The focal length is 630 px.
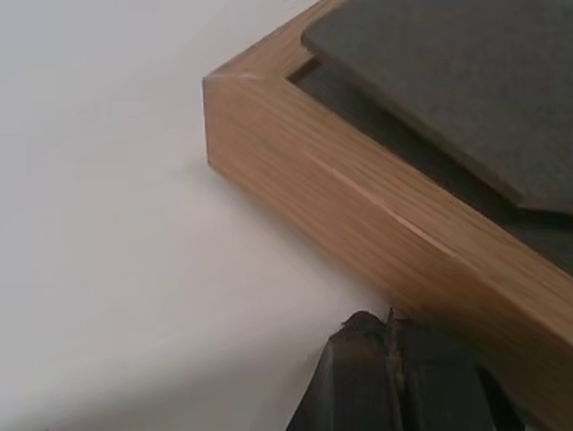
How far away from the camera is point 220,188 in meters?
0.118

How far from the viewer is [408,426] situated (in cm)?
6.4

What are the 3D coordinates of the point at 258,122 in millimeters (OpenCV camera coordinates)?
(-4, -14, 96)

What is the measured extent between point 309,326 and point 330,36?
46 mm

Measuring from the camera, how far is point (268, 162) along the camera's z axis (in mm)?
98

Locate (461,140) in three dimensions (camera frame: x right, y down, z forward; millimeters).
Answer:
(25, -11, 89)

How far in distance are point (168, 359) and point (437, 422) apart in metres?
0.050

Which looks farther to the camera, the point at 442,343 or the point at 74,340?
the point at 74,340

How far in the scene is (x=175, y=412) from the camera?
0.308ft

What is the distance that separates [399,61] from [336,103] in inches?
0.45

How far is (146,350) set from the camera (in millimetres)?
100

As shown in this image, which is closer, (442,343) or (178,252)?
(442,343)

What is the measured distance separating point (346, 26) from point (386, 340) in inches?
2.06

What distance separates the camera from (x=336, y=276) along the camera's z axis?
0.108 m

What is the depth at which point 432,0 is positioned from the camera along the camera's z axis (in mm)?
108

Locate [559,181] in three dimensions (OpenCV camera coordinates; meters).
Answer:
(0.038, -0.005, 0.086)

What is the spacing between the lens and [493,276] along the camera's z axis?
0.263 feet

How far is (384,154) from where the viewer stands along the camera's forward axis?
0.298 feet
